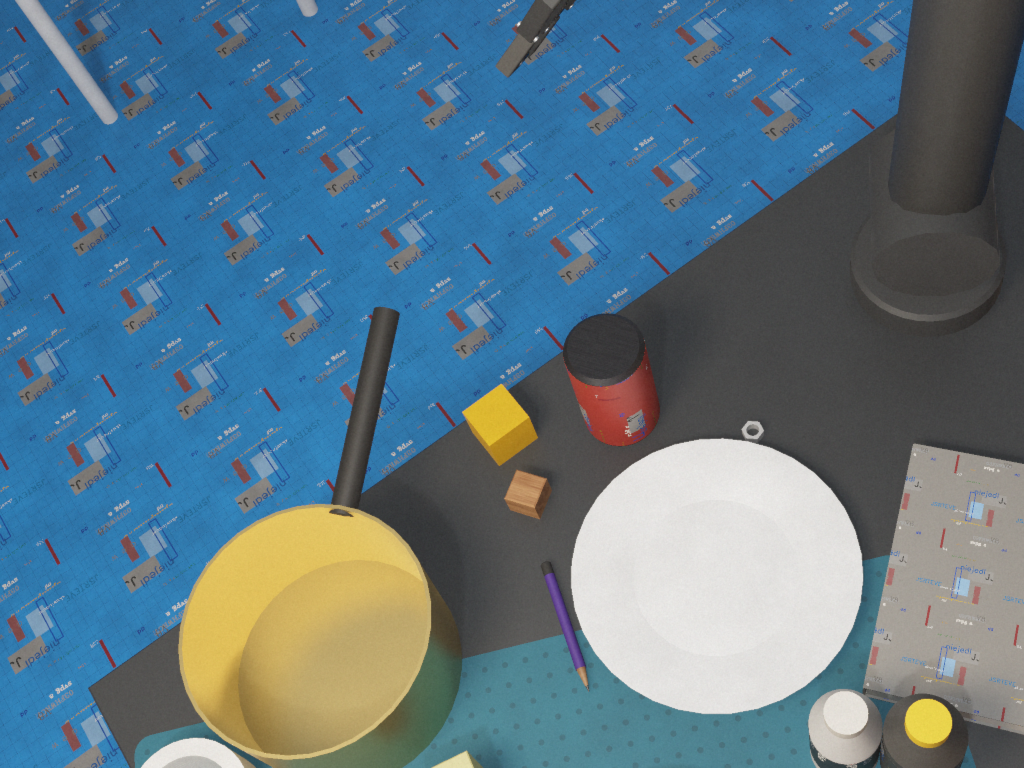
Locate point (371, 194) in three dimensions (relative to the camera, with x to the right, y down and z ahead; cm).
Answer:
(-21.7, -29.3, 221.1)

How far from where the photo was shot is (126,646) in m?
1.941

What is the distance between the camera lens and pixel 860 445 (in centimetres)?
118.6

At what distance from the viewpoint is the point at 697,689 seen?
110.6 cm

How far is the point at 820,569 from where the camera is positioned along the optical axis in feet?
3.719

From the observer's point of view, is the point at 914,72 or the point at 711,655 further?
the point at 711,655

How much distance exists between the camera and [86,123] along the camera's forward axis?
7.862ft

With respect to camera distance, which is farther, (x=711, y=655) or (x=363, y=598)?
(x=363, y=598)

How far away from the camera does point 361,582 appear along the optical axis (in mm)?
1212

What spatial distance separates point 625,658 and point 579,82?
130.1 centimetres

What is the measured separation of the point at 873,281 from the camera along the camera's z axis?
1214 millimetres

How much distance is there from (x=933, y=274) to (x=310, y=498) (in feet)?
3.524

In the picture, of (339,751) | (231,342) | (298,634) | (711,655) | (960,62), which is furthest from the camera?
(231,342)

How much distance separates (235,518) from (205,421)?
16.8 cm

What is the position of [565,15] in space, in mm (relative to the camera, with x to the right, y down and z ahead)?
(86, -592, 2299)

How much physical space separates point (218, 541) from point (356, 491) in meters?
0.913

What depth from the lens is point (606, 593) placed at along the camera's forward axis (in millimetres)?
1158
